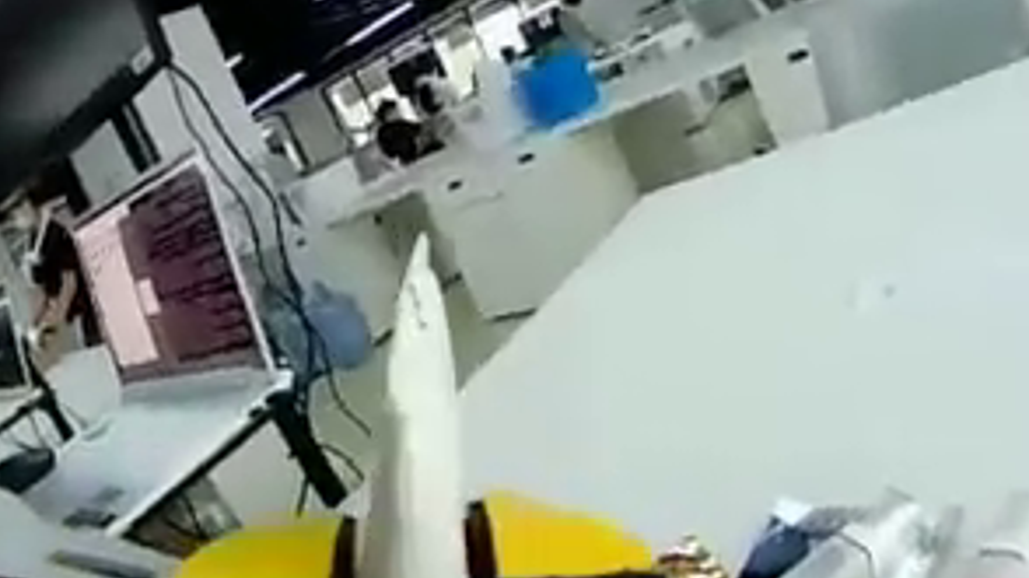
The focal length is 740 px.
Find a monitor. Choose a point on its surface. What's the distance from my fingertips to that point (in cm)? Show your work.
Where the fingertips would meet: pixel (480, 481), depth ~ 12.8 cm
Monitor: pixel (159, 260), depth ~ 75.6 cm
Ahead = object depth - fingertip depth = 75.6 - 12.8 = 62.8 cm
Right of the fingertips ~ -29.1 cm
Down from the fingertips ~ 3.1 cm
Straight-line distance = sqrt(ahead**2 + right**2 + down**2) = sqrt(62.8**2 + (-29.1)**2 + 3.1**2) = 69.3 cm
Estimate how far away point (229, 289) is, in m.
0.682
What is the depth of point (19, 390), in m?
1.362
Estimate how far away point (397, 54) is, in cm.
522.5
